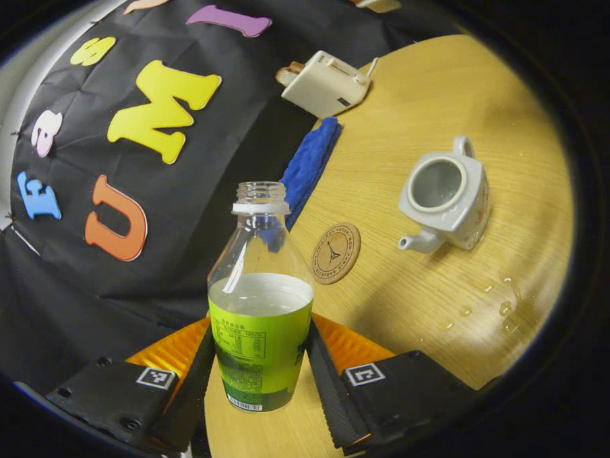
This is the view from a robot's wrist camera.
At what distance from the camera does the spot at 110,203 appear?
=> The depth is 18.1 in.
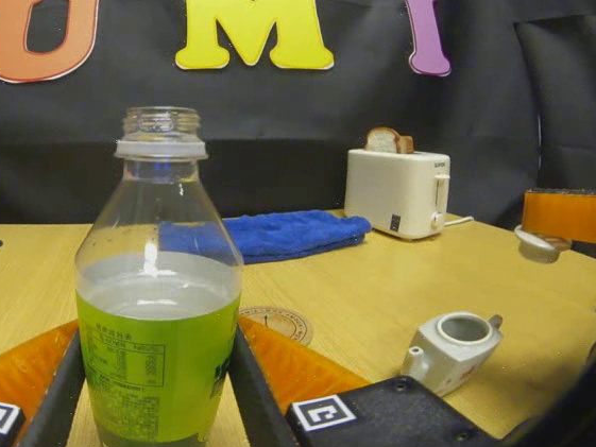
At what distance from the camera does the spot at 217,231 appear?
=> The depth is 4.1 in.
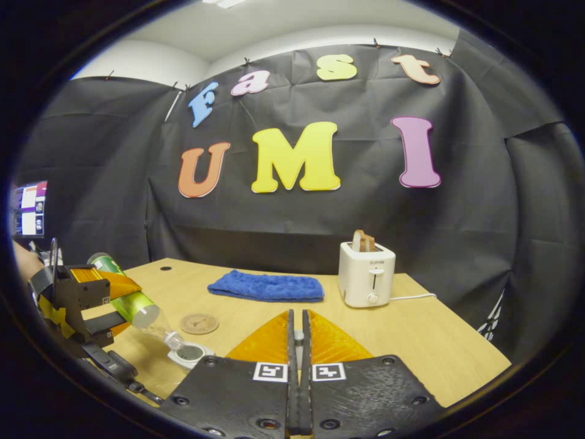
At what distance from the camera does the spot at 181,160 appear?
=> The depth is 38.6 in.
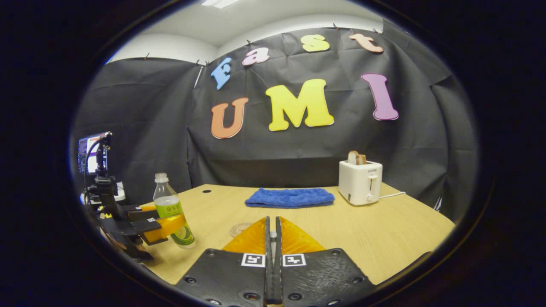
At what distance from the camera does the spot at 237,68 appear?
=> The depth is 32.7 in.
